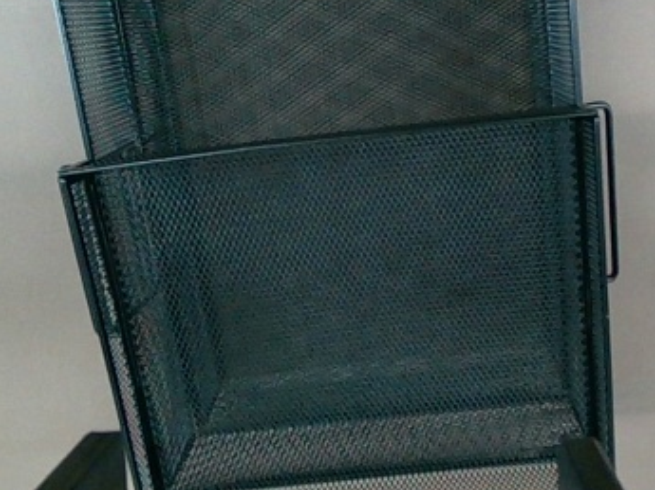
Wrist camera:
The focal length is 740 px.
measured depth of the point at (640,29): 44.3 centimetres
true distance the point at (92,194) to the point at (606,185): 24.9 centimetres
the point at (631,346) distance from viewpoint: 50.6 centimetres
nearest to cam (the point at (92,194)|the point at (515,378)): the point at (92,194)
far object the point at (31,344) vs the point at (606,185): the point at (31,344)
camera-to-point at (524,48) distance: 45.3 centimetres
